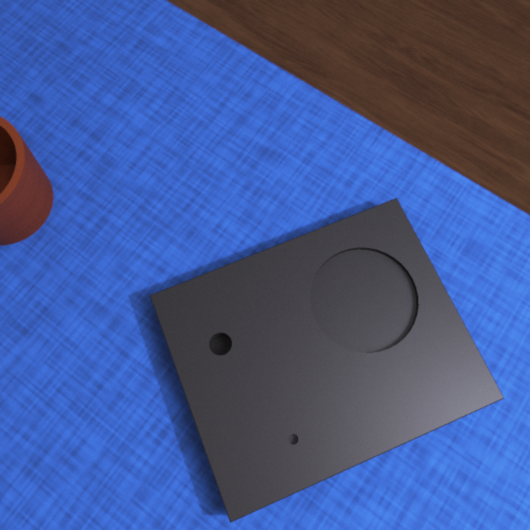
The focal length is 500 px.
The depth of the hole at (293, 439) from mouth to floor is 0.3 cm.
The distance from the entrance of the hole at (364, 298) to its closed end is 0.3 cm.
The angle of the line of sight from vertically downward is 17 degrees.
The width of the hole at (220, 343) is 1.1 cm.
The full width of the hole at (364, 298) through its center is 5.3 cm.
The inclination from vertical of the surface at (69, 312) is 90 degrees.
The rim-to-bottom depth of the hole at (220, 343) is 1.3 cm.
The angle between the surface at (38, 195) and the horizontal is 84 degrees.
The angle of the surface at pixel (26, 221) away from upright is 6 degrees.
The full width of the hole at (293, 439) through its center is 0.5 cm.
